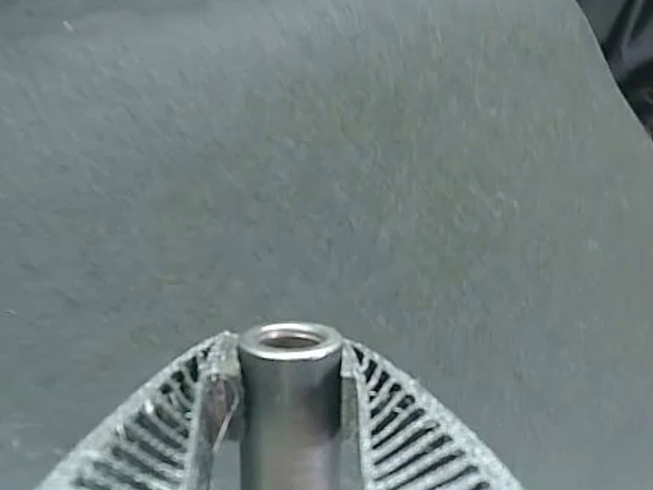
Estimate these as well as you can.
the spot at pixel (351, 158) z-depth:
30 cm
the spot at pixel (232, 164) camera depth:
27 cm
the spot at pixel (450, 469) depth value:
10 cm
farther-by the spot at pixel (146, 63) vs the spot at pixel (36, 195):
4 cm
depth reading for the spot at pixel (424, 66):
35 cm
